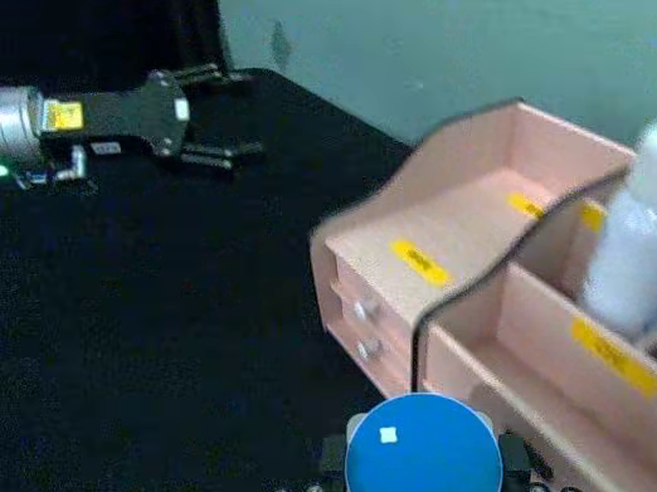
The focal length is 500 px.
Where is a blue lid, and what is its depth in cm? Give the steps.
Location: (423, 457)
Endpoints: (346, 470), (501, 470)
Apparent size = 501 - 346 = 155 px
Physical size: about 4.5 cm
Distance = focal length * physical size / apparent size = 500 * 4.5 / 155 = 14.5 cm
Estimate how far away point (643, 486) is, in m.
0.244
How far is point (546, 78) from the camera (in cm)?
43.0
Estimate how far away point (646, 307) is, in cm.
23.8
